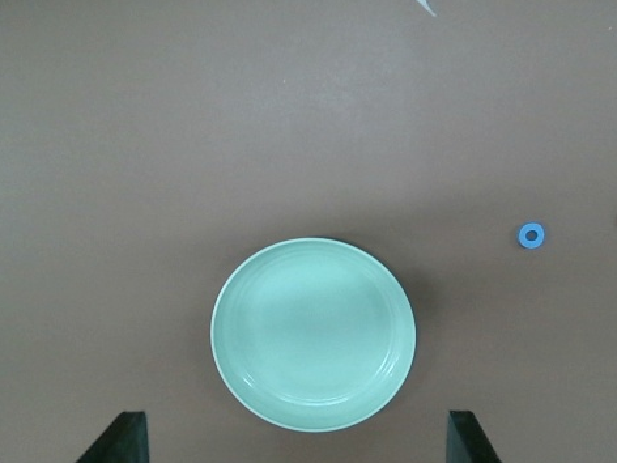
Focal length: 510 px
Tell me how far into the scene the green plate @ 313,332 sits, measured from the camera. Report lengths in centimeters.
approximately 51.0 centimeters
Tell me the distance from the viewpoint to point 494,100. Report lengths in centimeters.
approximately 46.5 centimeters
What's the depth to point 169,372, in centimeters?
approximately 53.3 centimeters
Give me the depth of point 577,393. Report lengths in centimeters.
approximately 50.5 centimeters
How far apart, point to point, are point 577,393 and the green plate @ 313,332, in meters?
approximately 0.278 meters
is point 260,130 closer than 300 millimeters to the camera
no
